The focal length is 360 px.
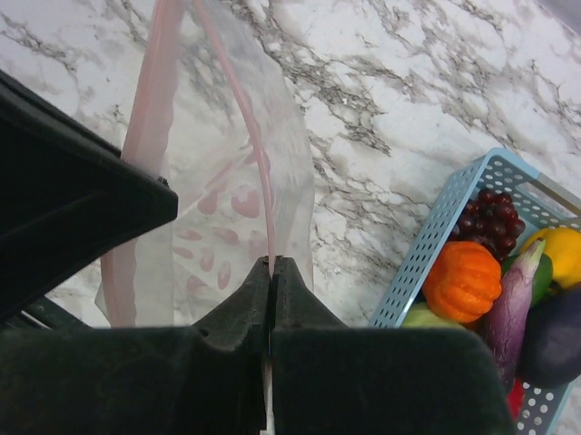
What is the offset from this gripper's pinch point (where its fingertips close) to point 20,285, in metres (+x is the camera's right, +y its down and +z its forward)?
(-0.071, -0.001, -0.051)

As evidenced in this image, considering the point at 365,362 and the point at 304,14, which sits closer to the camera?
the point at 365,362

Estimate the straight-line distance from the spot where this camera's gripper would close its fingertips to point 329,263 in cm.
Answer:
29.7

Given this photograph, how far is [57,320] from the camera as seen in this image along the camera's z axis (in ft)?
1.292

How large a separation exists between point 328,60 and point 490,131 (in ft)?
0.799

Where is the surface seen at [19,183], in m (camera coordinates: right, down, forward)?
(-0.070, -0.009, 0.089)

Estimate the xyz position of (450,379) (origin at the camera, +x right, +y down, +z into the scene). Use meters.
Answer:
(0.013, 0.014, 0.030)

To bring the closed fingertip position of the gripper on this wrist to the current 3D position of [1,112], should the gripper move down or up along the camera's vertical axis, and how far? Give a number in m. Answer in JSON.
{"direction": "up", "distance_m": 0.042}

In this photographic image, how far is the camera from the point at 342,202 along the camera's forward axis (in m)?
0.448

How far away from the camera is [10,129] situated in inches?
3.19

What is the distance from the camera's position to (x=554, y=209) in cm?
42.7

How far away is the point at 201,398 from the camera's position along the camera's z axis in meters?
0.042

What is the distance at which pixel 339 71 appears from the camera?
1.510 ft

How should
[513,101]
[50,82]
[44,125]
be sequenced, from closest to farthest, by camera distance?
[44,125] → [50,82] → [513,101]

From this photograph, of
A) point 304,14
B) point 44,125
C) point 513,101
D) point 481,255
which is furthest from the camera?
point 513,101

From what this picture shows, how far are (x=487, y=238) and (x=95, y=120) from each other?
49.1 centimetres

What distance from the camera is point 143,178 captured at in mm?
119

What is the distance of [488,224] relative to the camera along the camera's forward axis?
1.415 feet

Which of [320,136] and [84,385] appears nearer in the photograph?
[84,385]

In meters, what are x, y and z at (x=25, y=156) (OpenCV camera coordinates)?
(-0.066, -0.016, 0.087)

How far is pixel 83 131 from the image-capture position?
0.348 ft

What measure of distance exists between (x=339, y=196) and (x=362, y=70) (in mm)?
171

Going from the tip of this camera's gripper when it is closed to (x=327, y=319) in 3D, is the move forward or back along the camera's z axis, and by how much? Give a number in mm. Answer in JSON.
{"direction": "back", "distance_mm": 66}

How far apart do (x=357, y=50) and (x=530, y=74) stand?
25.7 centimetres

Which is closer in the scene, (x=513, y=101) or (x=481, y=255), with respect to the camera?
(x=481, y=255)

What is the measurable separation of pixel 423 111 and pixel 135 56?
0.371m

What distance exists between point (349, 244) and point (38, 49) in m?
0.435
